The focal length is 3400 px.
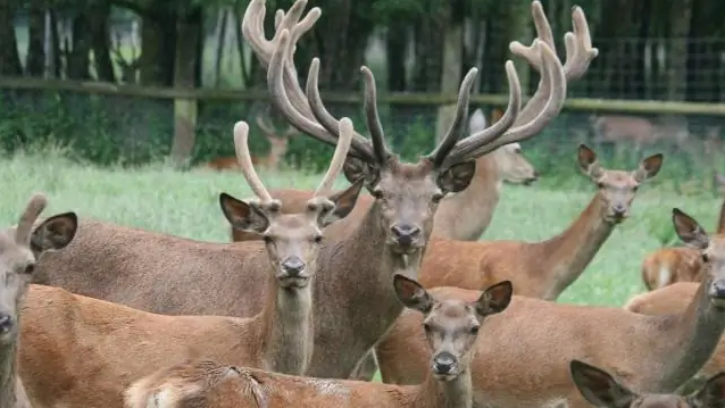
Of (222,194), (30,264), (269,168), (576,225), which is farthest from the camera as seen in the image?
(269,168)

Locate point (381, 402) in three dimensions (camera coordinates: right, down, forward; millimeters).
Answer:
(66, 695, 11891)

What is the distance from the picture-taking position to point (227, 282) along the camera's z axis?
14.7m

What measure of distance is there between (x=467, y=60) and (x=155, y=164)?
21.1 ft

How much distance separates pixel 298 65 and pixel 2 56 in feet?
12.6

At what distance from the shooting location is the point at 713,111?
3306 centimetres

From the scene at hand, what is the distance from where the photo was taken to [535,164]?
1339 inches

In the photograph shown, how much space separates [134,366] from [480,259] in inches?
211

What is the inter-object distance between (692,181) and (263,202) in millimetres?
20046

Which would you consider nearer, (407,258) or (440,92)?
(407,258)

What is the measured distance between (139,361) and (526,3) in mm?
22216

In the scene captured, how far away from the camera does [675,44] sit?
3587cm

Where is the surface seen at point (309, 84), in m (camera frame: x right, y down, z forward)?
(-0.24, -0.54, 15.35)

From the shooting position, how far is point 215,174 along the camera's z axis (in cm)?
3164

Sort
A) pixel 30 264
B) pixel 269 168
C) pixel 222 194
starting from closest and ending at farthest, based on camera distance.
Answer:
pixel 30 264 → pixel 222 194 → pixel 269 168

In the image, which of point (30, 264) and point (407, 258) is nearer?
point (30, 264)

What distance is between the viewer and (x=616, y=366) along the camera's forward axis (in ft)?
48.0

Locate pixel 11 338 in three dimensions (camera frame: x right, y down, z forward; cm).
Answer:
(-114, 44, 1104)

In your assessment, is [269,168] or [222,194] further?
[269,168]

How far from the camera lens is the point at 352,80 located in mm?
37594

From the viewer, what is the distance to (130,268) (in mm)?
14906

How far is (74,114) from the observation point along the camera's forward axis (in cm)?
3534

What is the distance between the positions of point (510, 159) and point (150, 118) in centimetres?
929
